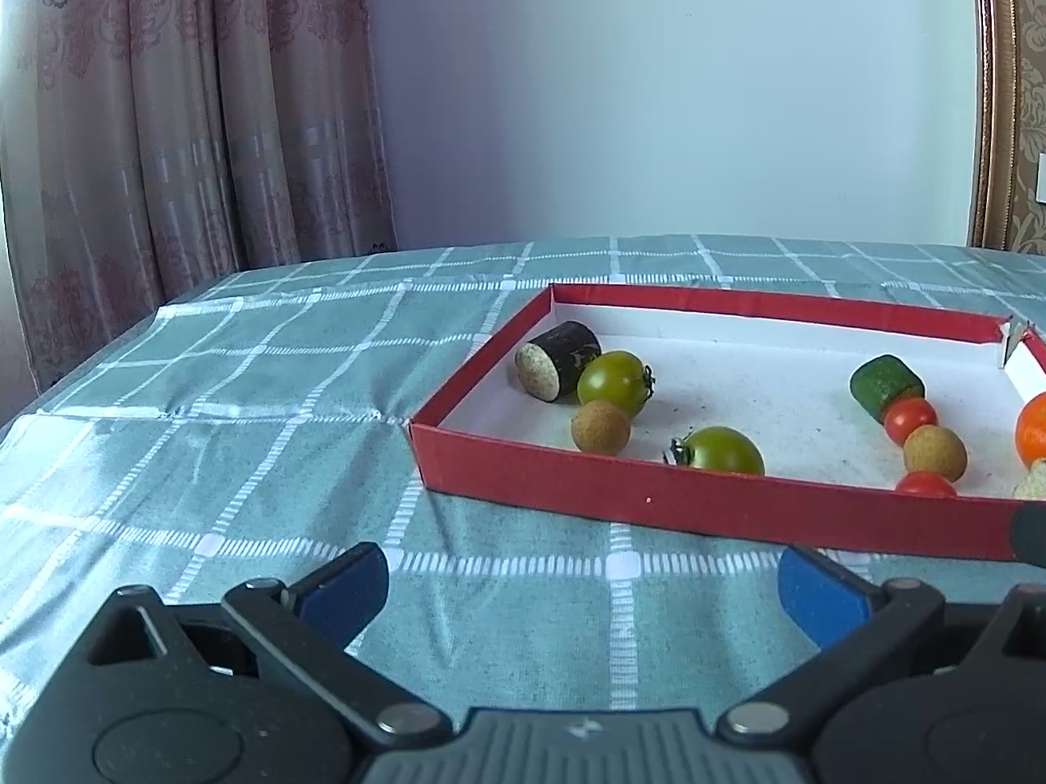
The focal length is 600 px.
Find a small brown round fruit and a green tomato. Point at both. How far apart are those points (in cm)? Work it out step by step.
Small brown round fruit: pixel (599, 429), depth ≈ 25.6 cm
Green tomato: pixel (616, 378), depth ≈ 28.1 cm
Difference across the image ≈ 2.4 cm
Depth difference = 28.1 - 25.6 = 2.5 cm
Straight-line distance = √(difference across the image² + depth difference²) = √(2.4² + 2.5²) = 3.5 cm
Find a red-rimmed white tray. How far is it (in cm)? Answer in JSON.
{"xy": [762, 364], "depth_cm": 34.3}
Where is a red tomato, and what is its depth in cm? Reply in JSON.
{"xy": [905, 414], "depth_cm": 25.3}
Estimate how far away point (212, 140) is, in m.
0.79
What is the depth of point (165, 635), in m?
0.07
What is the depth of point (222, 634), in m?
0.08
